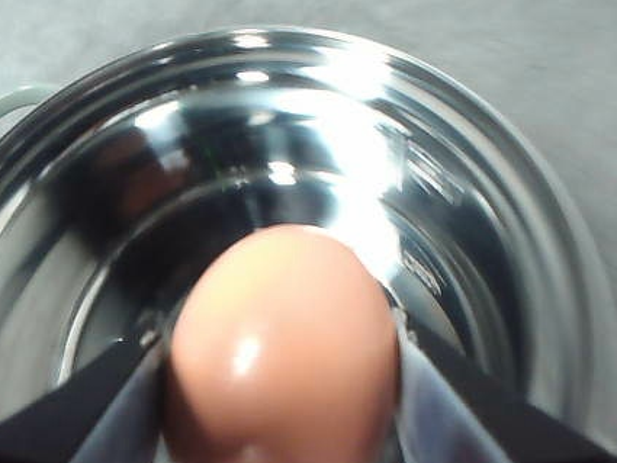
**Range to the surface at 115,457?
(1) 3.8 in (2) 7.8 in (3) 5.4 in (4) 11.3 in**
(1) 3.8 in

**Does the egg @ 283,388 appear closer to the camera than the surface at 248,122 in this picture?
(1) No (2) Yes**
(2) Yes

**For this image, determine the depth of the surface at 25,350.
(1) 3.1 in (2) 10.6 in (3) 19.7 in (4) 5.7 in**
(2) 10.6 in

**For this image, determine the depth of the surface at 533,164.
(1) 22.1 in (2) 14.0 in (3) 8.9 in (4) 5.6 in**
(3) 8.9 in

